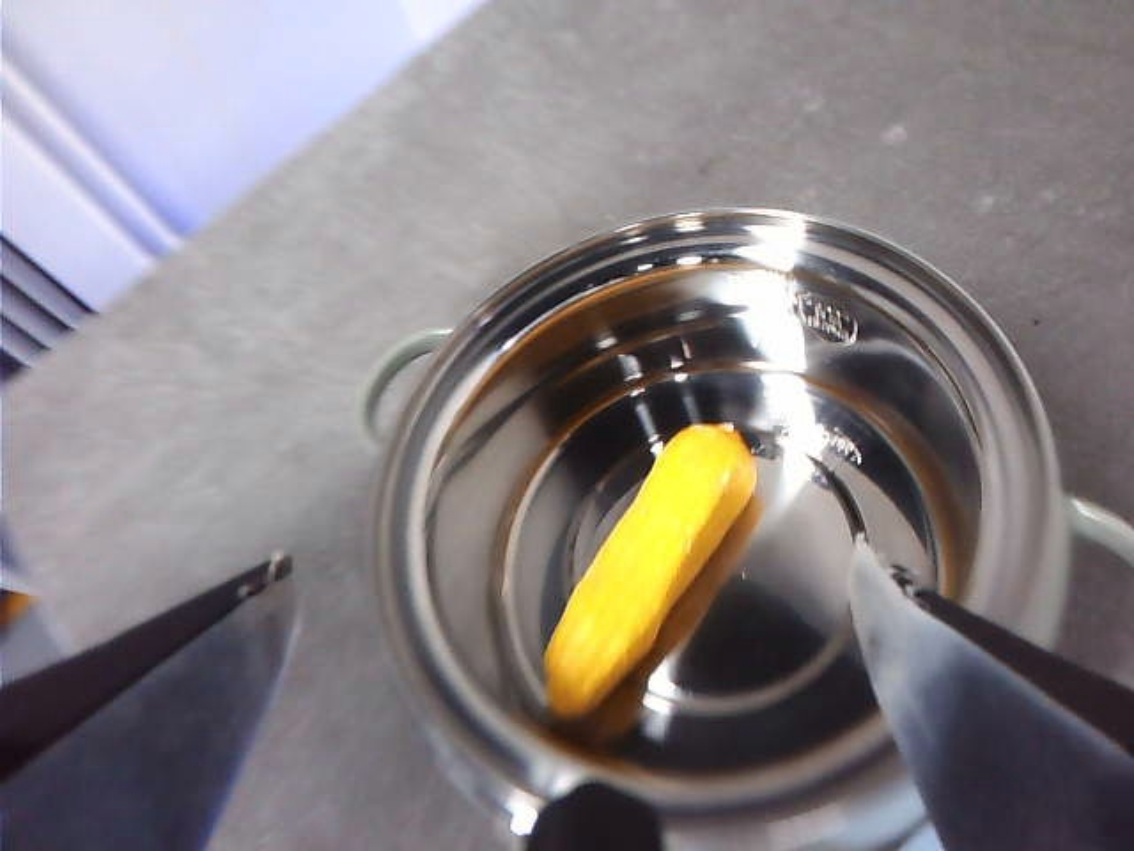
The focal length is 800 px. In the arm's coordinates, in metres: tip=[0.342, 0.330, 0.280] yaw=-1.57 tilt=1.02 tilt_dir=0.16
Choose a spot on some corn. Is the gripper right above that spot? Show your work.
Corn: pixel (649, 564)
Where the gripper would land: (684, 763)
Gap right in the picture ≈ -0.012 m
Gap up in the picture ≈ 0.081 m
Picture right, in the arm's axes = (cos(yaw), sin(yaw)) = (cos(-1.57), sin(-1.57)) = (0.001, -1.000)
Picture up, in the arm's axes = (-sin(yaw), cos(yaw)) = (1.000, 0.001)
Move = gap right × picture right + gap up × picture up = -0.012 × (0.001, -1.000) + 0.081 × (1.000, 0.001) = (0.081, 0.012) m
Goal = tip + move = (0.342, 0.330) + (0.081, 0.012) = (0.423, 0.342) m
Distance to move = √(0.081² + 0.012²) = 0.082 m
Lined up (within 0.02 m)? 0.082 ≥ 0.02, so no
